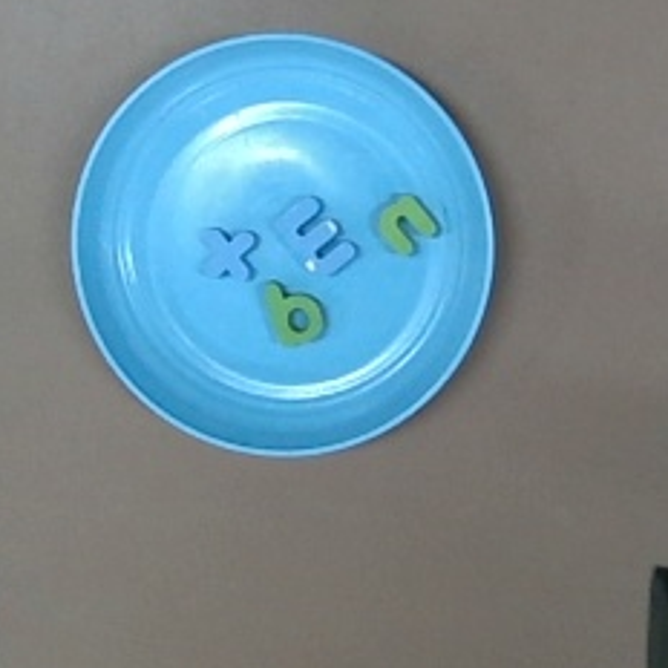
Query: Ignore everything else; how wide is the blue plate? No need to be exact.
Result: 20 cm
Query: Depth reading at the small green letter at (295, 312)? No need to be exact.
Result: 54 cm
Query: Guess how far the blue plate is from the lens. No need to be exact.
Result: 54 cm
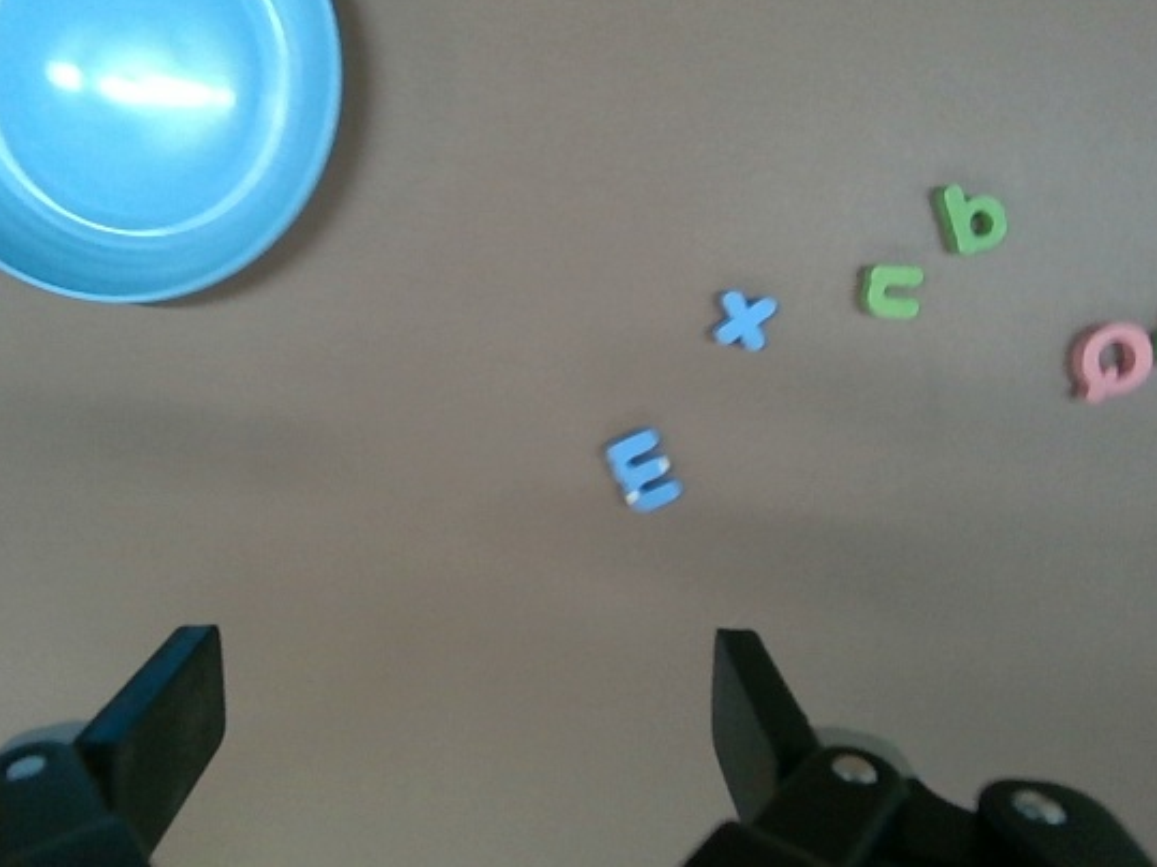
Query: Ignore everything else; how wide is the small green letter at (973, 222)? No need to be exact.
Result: 3 cm
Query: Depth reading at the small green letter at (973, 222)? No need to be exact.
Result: 38 cm
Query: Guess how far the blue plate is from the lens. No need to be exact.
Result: 36 cm
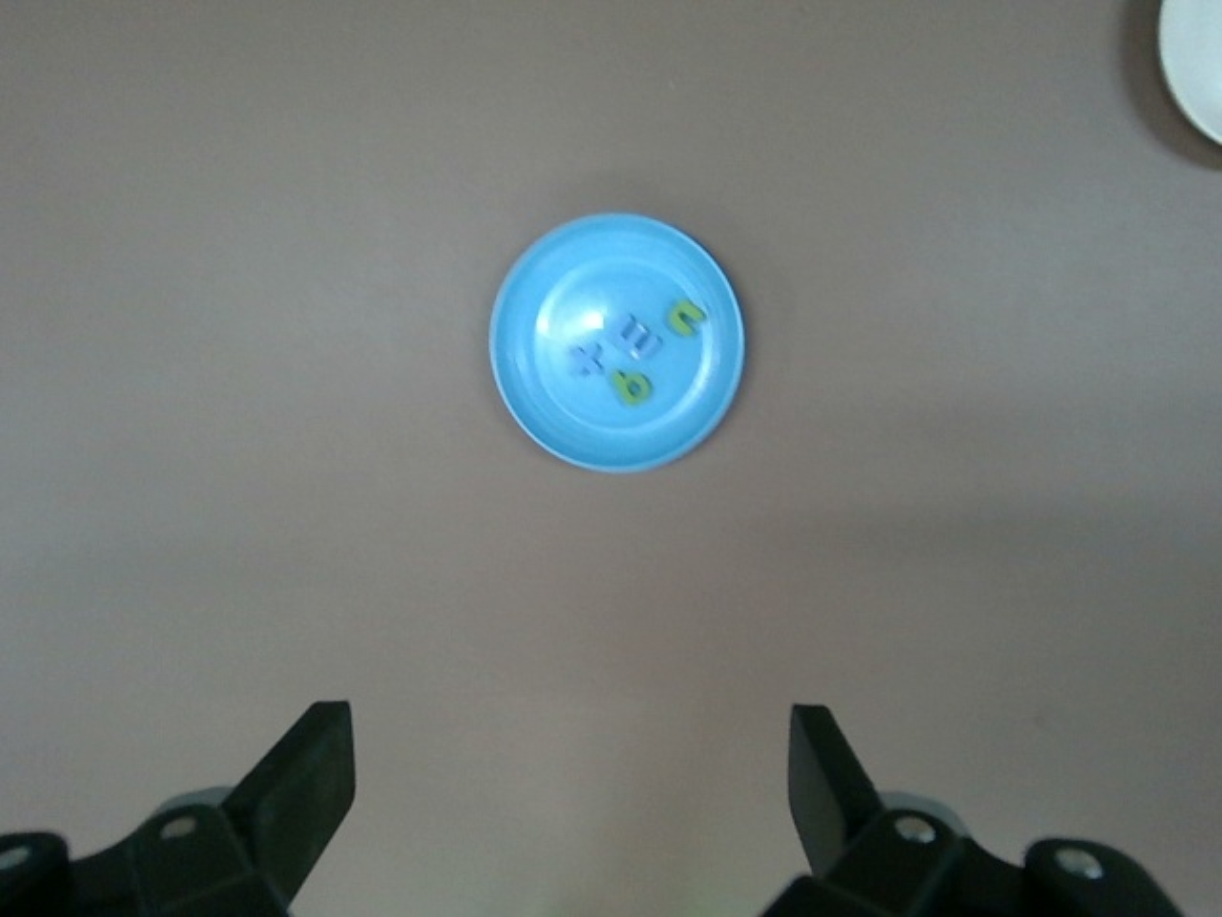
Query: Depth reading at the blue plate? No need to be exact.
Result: 60 cm
